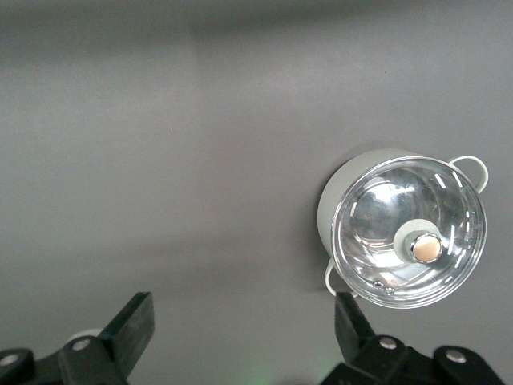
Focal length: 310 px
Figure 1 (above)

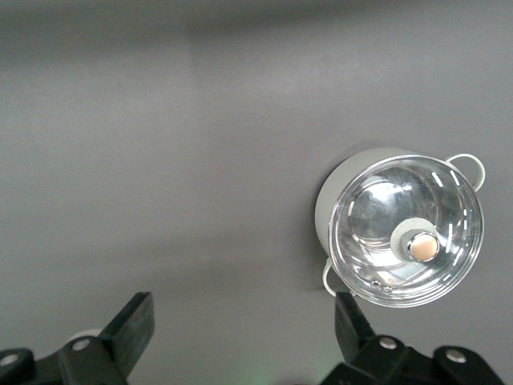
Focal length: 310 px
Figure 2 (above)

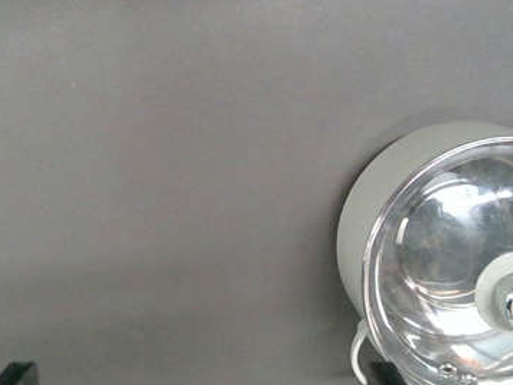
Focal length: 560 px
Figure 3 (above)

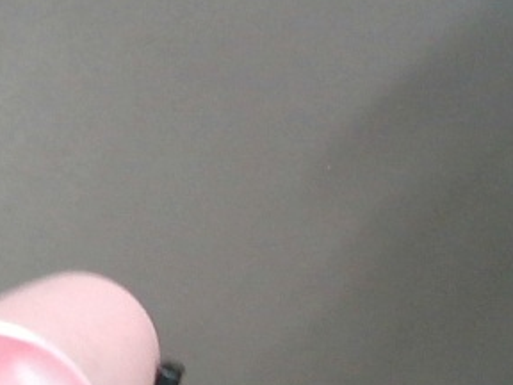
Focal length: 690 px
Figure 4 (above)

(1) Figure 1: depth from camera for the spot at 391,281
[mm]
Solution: 538 millimetres
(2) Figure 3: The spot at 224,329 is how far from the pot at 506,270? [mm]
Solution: 307 millimetres
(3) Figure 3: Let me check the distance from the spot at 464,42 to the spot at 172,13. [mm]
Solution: 298 millimetres
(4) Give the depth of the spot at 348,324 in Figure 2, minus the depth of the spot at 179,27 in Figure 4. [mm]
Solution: -436 millimetres
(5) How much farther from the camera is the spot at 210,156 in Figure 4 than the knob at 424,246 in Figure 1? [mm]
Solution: 165 millimetres
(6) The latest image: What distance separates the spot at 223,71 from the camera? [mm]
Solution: 569 millimetres
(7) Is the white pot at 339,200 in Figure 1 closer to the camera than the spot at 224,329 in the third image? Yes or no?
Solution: Yes
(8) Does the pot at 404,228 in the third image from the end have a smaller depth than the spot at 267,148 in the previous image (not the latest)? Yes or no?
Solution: Yes
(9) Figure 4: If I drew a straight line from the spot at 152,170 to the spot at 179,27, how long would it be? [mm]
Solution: 122 millimetres
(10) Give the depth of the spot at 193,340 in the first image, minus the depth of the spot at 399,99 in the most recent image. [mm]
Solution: 87 millimetres
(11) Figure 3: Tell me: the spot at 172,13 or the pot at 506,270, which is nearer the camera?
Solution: The pot at 506,270
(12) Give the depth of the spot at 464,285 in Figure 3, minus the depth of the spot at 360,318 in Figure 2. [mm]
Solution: 457 millimetres
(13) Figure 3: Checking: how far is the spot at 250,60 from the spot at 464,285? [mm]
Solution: 318 millimetres
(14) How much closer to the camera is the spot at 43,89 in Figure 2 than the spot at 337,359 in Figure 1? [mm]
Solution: 109 millimetres
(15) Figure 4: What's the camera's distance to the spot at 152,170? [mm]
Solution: 590 millimetres
